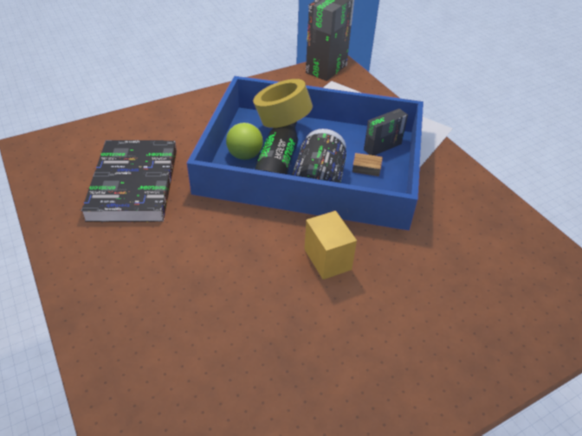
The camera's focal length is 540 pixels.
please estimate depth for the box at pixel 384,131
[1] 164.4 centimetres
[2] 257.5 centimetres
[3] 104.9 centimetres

[3] 104.9 centimetres

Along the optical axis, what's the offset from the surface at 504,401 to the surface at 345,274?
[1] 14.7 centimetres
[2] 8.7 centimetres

[1] 14.7 centimetres

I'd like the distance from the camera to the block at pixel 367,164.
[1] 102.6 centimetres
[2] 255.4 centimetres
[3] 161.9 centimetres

[1] 102.6 centimetres

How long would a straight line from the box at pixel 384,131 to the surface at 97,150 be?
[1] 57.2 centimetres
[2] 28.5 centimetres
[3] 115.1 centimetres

[1] 57.2 centimetres

